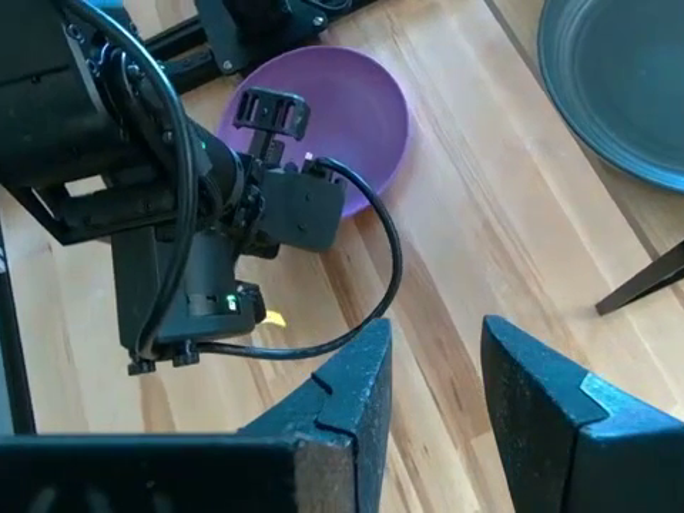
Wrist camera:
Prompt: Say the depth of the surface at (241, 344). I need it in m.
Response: around 0.447 metres

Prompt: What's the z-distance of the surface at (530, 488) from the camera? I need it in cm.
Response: around 7.3 centimetres

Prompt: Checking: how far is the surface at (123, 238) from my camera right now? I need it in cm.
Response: around 23.5 centimetres

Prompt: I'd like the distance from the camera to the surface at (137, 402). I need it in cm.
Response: around 45.8 centimetres

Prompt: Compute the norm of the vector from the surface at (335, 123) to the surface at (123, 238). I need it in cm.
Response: around 29.6 centimetres

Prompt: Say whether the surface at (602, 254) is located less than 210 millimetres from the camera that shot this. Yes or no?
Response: no

